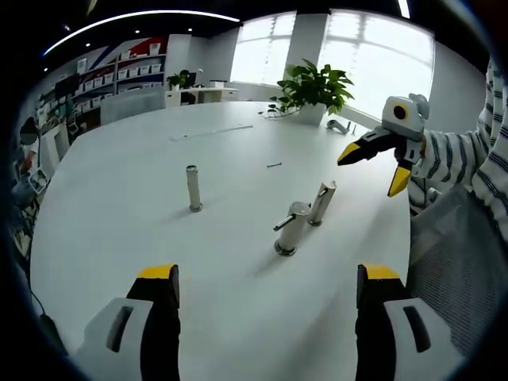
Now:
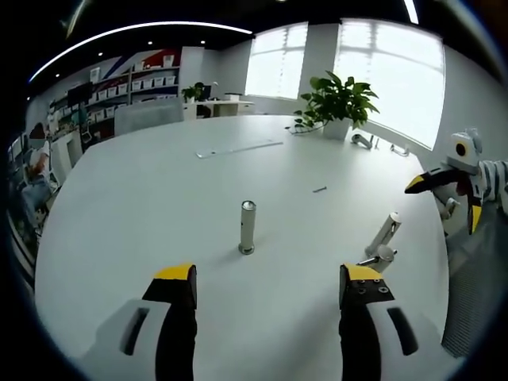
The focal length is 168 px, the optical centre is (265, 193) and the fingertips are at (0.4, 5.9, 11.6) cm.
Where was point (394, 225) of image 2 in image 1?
[325, 191]
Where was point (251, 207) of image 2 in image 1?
[192, 169]
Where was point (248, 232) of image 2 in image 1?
[193, 192]
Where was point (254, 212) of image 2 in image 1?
[196, 173]
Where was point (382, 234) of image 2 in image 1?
[317, 200]
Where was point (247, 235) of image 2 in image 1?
[194, 195]
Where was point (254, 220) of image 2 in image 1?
[197, 181]
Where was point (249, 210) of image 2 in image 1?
[191, 171]
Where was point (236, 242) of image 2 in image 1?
[189, 204]
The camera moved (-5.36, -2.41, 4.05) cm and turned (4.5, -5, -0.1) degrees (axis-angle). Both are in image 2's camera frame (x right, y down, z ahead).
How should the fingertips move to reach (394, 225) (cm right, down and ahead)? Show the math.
Same point in image 1: (325, 191)
Lens distortion: too large to triangulate
Depth ~ 14.5 cm
Right of the camera ~ 14.4 cm
Down from the camera ~ 3.6 cm
From the fingertips = (right, down, depth) - fingertips = (14.4, 3.6, 14.5) - (0.4, 5.9, 11.6) = (14.0, -2.3, 2.9) cm
Between the fingers? no
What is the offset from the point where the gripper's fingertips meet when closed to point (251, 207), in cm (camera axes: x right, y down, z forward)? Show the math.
Same point in image 1: (192, 169)
Lens distortion: too large to triangulate
Depth ~ 14.6 cm
Right of the camera = (x - centre x) * depth / focal length = (251 - 265) * 14.6 / 168 = -1.2 cm
Down from the camera = (y - centre y) * depth / focal length = (207 - 193) * 14.6 / 168 = 1.2 cm
From the fingertips = (right, down, depth) - fingertips = (-1.2, 1.2, 14.6) - (0.4, 5.9, 11.6) = (-1.6, -4.7, 3.0) cm
Between the fingers? no
